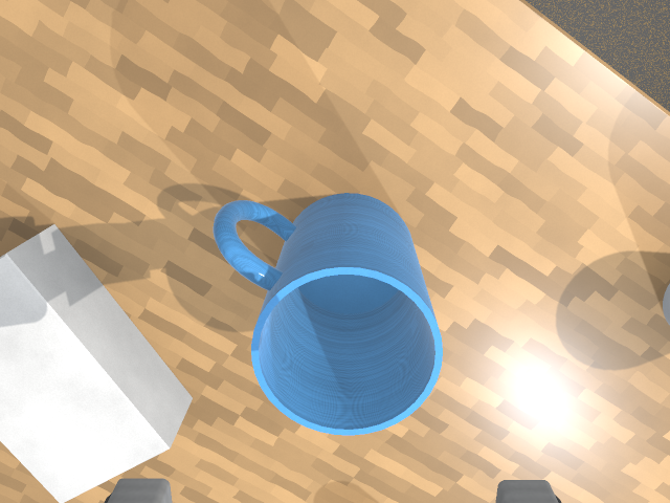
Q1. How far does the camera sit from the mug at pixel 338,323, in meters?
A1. 0.33 m

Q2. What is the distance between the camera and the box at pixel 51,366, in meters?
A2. 0.31 m

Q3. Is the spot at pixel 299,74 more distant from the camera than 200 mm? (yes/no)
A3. Yes

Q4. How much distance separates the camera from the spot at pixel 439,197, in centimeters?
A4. 32 cm

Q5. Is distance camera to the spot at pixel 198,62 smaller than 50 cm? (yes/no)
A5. Yes

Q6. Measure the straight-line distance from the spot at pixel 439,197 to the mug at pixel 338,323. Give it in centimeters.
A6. 9 cm

